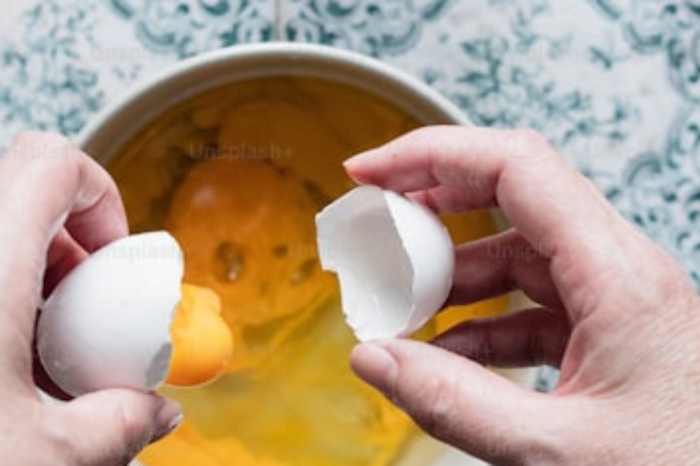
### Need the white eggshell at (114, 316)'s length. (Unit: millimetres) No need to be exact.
45

